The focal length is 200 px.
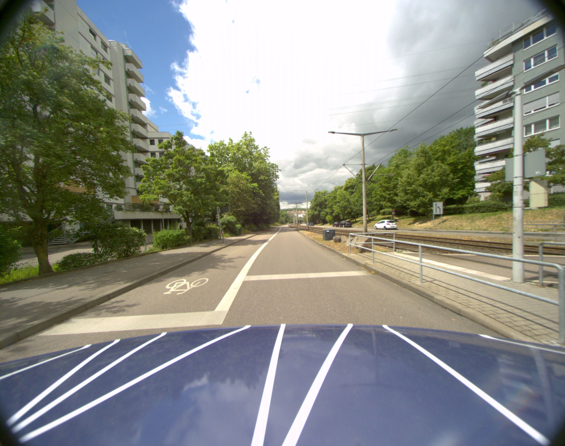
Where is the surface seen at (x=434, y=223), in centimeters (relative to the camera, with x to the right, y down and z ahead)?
(1980, -21, 2608)

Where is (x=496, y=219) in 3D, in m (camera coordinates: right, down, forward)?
(20.87, -0.54, 19.46)

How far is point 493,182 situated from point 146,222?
4872 cm

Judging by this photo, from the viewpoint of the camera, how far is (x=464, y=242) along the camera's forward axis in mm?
11961

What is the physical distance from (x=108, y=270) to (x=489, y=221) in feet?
97.8

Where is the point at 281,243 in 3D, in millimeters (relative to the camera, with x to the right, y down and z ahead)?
(-141, 1502, 16734)

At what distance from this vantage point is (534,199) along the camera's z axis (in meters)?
4.01

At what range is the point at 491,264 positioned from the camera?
6.34 meters

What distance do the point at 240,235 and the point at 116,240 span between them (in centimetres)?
1894

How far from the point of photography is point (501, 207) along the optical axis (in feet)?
75.9

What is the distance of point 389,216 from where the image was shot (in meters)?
47.2

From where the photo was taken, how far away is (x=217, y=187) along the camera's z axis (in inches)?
618

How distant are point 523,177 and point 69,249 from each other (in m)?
26.5

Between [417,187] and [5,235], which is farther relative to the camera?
[417,187]

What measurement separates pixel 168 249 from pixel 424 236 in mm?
19681

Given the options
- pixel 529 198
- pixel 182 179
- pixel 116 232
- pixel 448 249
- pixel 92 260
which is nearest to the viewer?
pixel 529 198

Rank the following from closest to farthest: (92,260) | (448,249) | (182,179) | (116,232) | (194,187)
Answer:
(92,260)
(116,232)
(448,249)
(194,187)
(182,179)

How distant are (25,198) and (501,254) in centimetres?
1783

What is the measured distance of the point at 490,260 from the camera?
271 inches

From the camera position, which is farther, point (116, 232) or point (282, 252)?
point (282, 252)

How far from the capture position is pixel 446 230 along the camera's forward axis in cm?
2181

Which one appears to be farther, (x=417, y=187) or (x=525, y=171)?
(x=417, y=187)

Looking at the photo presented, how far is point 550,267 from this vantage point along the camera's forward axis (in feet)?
18.7
